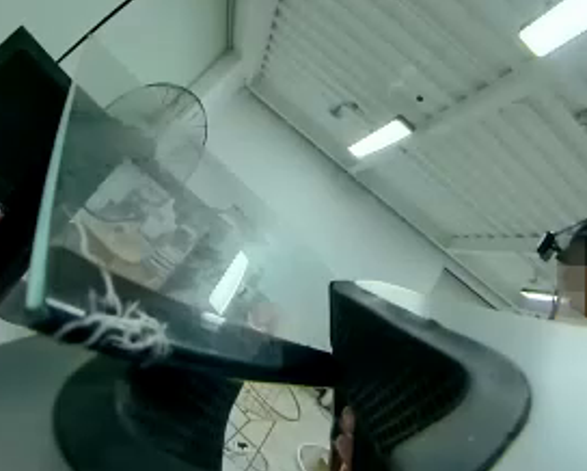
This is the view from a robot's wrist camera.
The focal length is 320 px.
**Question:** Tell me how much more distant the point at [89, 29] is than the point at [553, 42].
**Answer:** 149 mm.

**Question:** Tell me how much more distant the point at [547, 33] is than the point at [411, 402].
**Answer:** 823 mm.

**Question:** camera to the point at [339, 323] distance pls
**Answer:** 104 mm.

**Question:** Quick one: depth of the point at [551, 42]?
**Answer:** 924 mm.

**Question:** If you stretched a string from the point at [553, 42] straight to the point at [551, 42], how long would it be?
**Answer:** 9 mm.

